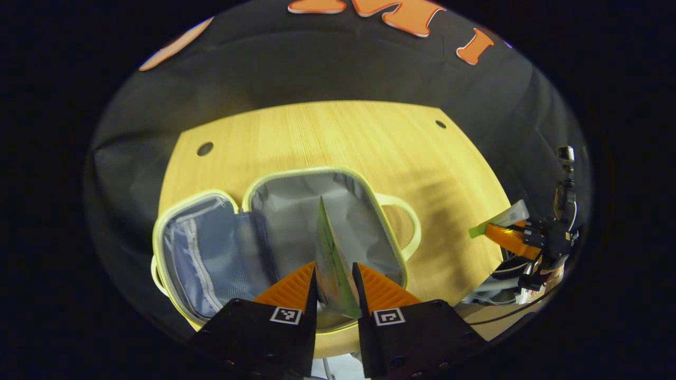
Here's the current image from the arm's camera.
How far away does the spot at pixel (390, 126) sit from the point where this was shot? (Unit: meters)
Seen from the camera, the spot at pixel (390, 126) lies at a depth of 0.496 meters.
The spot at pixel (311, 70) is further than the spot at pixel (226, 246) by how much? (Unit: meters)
Relative to the spot at pixel (226, 246), the spot at pixel (311, 70) is further back by 0.108 meters.
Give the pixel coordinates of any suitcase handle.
(409, 211)
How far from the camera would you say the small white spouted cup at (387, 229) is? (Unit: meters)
I can't answer that: there isn't a small white spouted cup in the photo.
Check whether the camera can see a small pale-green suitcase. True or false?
True.
